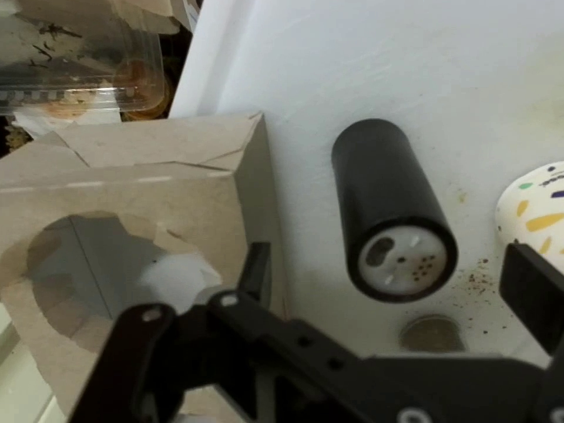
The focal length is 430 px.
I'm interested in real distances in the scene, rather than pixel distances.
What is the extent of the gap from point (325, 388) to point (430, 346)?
0.203m

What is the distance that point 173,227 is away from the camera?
0.160 meters

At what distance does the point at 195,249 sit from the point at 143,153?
5.0 cm

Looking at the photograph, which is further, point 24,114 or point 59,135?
point 24,114

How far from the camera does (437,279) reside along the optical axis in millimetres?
147

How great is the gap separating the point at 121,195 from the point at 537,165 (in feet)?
0.661

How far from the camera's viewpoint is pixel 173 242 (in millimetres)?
165

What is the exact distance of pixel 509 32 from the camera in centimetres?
18.9

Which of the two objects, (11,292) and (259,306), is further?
(11,292)

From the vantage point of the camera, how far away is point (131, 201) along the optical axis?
0.513 feet

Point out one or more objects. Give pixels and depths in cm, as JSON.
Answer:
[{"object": "white cutting board", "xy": [406, 59], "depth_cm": 19.7}, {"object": "black seasoning shaker", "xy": [386, 194], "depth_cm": 15.0}]

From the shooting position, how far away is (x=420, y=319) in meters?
0.275

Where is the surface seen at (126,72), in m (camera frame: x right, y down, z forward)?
(-0.157, -0.141, 0.446)

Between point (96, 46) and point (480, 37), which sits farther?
point (96, 46)

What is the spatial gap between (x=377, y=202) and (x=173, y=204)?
7.2cm

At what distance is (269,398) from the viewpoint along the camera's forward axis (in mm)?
99

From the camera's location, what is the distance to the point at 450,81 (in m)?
0.200

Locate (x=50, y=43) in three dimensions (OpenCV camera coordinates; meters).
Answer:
(-0.211, -0.153, 0.407)
